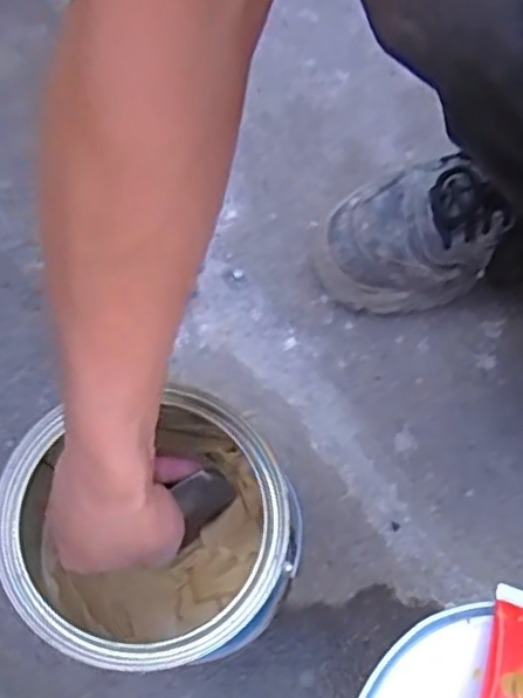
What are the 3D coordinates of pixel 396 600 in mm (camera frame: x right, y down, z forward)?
(98, 183, 531)

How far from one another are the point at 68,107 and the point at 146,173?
0.032m

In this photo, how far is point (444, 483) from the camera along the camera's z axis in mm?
567

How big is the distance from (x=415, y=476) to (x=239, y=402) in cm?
14.8

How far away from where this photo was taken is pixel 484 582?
53.2cm

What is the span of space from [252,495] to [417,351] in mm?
178

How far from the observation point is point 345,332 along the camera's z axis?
0.613m

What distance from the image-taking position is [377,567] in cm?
54.3

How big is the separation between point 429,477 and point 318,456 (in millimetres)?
87

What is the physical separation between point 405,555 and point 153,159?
0.362 m

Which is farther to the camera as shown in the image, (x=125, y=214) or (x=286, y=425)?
(x=286, y=425)

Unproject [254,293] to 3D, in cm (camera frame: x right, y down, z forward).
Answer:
(-0.4, -4.0, 62.8)

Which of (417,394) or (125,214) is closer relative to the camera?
(125,214)

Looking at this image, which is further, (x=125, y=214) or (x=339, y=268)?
(x=339, y=268)

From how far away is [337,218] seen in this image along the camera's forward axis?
59.6 centimetres

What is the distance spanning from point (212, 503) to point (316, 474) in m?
0.093

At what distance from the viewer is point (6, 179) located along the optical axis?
0.676 m

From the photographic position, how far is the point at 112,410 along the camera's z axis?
13.49 inches

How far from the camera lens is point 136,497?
36.7 cm

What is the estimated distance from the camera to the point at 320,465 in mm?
576

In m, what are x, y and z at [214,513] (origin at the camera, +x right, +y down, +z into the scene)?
(-0.033, 0.116, 0.527)
